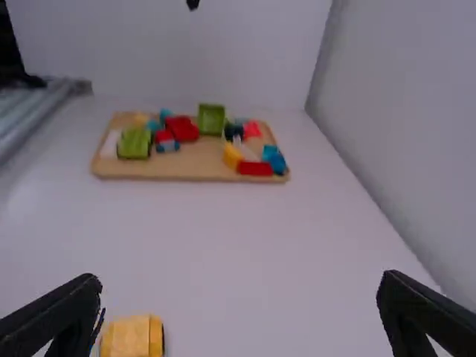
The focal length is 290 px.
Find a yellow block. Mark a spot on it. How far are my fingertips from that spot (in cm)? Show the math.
Where the fingertips would meet: pixel (241, 288), depth ≈ 9.5 cm
Yellow block: pixel (232, 155), depth ≈ 57.5 cm
Forward = object depth - fingertip depth = 57.5 - 9.5 = 48.0 cm
Right of the fingertips ≈ -1.3 cm
Down from the fingertips ≈ -8.6 cm
Distance = sqrt(forward^2 + right^2 + down^2) = sqrt(48.0^2 + (-1.3)^2 + (-8.6)^2) = 48.8 cm
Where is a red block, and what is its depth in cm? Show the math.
Location: (247, 167)
Edges: (237, 167), (272, 169)
Apparent size = sqrt((272 - 237)^2 + (169 - 167)^2) = 35 px
Real size ≈ 6.8 cm
Distance from the camera = focal length * real size / apparent size = 290 * 6.8 / 35 = 56.3 cm
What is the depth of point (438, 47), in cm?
46.2
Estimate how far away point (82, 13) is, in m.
0.699
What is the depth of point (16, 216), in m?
0.416
